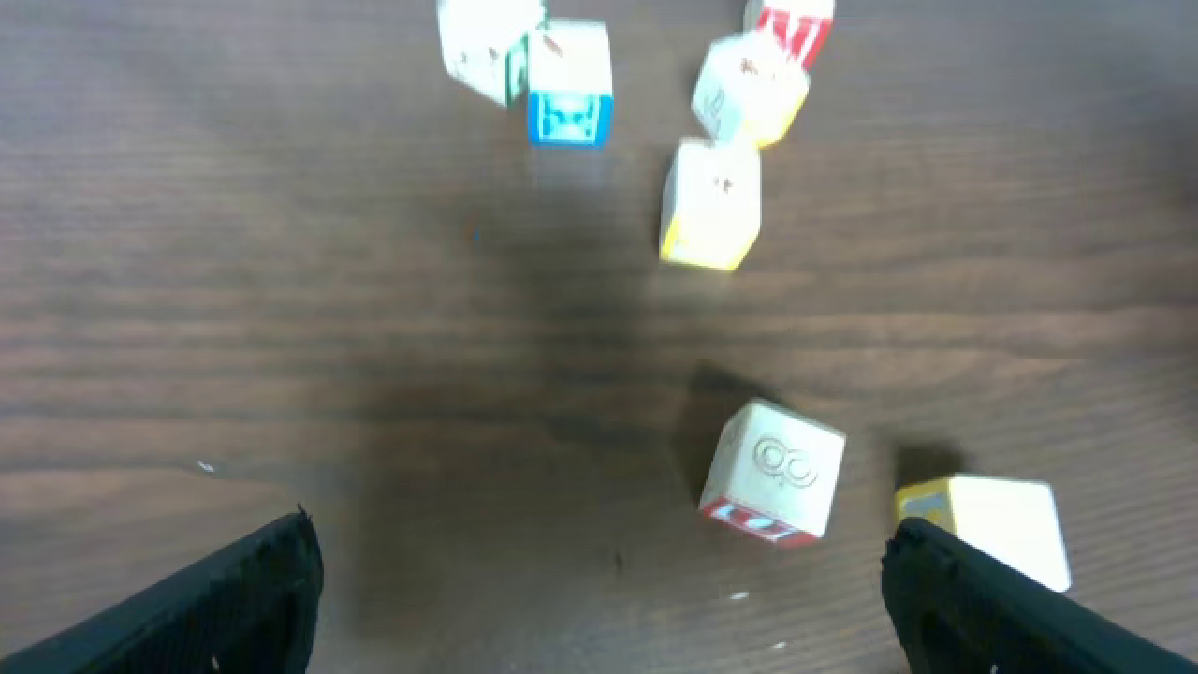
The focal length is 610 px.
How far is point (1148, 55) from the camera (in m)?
0.312
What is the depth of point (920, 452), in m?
0.210
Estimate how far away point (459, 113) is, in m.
0.241
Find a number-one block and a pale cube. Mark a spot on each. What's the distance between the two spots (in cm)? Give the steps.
Number-one block: pixel (571, 102), depth: about 22.0 cm
Pale cube: pixel (751, 90), depth: about 22.7 cm
Offset across the image: about 6.7 cm
Depth offset = 22.7 - 22.0 = 0.7 cm
Straight-line distance = sqrt(offset across the image^2 + depth offset^2) = sqrt(6.7^2 + 0.7^2) = 6.7 cm
